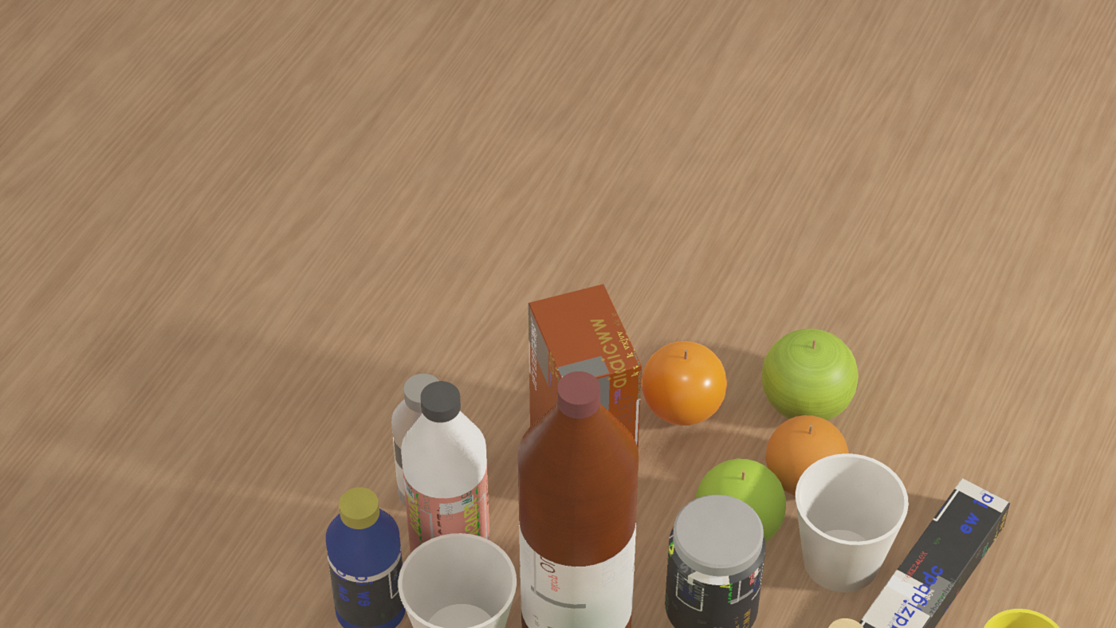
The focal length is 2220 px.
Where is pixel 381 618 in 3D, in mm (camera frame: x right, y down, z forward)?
(-140, 242, 1767)

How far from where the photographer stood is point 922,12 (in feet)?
7.455

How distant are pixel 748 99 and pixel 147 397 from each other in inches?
26.06

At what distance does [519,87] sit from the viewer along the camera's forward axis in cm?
220.0

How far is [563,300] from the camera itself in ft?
5.906

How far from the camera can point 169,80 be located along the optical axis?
220.6 centimetres

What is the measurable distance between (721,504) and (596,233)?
0.415m

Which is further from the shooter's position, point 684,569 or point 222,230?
point 222,230

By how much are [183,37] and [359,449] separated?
56.1 centimetres

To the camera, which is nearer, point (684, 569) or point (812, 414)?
point (684, 569)

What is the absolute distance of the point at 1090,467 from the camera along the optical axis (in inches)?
74.57

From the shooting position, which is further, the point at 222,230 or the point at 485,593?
the point at 222,230

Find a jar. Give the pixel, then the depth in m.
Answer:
(715, 564), 1.696 m

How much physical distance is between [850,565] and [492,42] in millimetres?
734

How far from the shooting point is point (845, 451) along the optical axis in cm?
184.6

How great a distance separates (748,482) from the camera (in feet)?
5.902

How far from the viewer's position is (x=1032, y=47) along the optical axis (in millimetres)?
2238

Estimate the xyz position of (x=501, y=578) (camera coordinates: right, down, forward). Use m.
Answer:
(-0.045, 0.209, 1.755)
